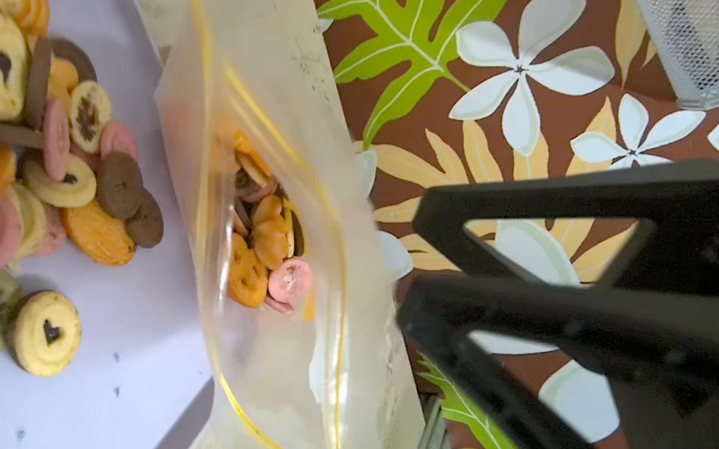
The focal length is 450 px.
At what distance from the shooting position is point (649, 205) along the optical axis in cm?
14.8

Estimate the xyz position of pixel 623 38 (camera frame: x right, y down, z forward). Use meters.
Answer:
(0.234, -0.162, 0.507)

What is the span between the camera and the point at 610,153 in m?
0.530

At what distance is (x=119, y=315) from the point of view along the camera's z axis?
0.637ft

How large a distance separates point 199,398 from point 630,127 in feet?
1.556

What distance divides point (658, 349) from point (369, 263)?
417 mm

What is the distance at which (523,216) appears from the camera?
5.97 inches

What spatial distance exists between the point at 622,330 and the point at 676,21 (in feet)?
1.599

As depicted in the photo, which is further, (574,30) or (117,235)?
(574,30)

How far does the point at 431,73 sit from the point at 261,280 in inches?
14.72

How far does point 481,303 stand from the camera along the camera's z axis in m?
0.108

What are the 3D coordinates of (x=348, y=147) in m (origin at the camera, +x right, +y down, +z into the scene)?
(-0.018, -0.081, 0.528)

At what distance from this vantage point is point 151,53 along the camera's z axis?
237mm

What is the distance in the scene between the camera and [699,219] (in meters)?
0.149

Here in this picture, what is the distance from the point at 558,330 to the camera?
105 mm

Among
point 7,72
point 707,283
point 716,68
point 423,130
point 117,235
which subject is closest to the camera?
point 7,72

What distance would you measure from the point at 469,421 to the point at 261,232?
18.64 inches

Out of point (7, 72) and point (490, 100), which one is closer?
point (7, 72)

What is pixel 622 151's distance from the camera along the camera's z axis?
526mm

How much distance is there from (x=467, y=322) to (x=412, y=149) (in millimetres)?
491

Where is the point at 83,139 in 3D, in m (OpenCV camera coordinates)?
(-0.124, -0.036, 0.182)

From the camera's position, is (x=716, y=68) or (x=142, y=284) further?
(x=716, y=68)

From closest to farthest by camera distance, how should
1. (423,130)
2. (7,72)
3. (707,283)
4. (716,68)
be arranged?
1. (7,72)
2. (707,283)
3. (716,68)
4. (423,130)
